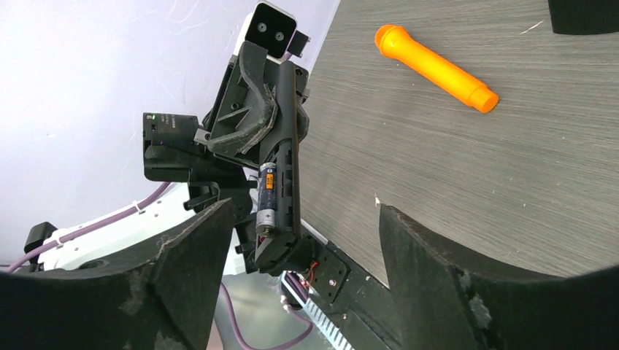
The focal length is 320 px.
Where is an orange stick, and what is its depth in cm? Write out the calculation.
Pixel: (436, 67)
Endpoints: (429, 79), (444, 57)
Apparent span = √((444 - 429)² + (79 - 57)²) = 27 px
Real span ≈ 3.4 cm
Distance = focal length · real span / apparent span = 320 · 3.4 / 27 = 40.3 cm
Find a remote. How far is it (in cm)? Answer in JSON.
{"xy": [286, 146], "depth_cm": 17.0}
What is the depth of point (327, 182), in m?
0.58
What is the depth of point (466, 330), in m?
0.07
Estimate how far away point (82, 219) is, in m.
0.63
